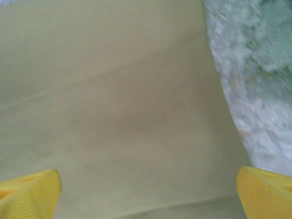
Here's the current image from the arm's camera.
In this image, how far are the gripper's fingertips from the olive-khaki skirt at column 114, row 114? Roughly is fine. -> 12 centimeters.
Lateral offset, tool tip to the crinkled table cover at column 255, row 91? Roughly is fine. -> Right by 10 centimeters.
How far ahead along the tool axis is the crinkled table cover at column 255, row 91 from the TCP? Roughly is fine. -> 9 centimeters.
